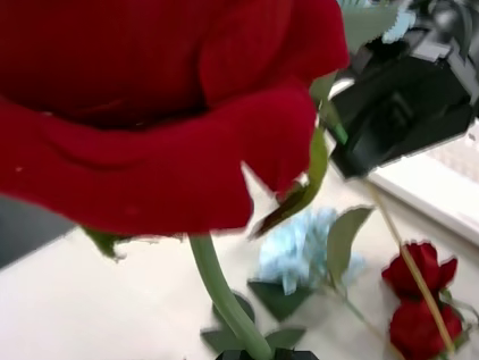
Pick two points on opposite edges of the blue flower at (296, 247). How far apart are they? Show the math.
Actual span: about 8.1 cm
Edges: (263, 241), (326, 254)
Apparent span = sqrt((326 - 263)^2 + (254 - 241)^2) = 64 px
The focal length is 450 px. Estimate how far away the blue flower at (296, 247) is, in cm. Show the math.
Depth = focal length * actual span / apparent span = 450 * 8.1 / 64 = 57.0 cm
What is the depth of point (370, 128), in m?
0.309
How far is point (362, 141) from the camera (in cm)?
29.8
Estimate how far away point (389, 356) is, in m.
0.526
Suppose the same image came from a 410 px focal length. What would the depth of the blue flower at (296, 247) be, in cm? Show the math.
Depth = focal length * actual span / apparent span = 410 * 8.1 / 64 = 51.9 cm
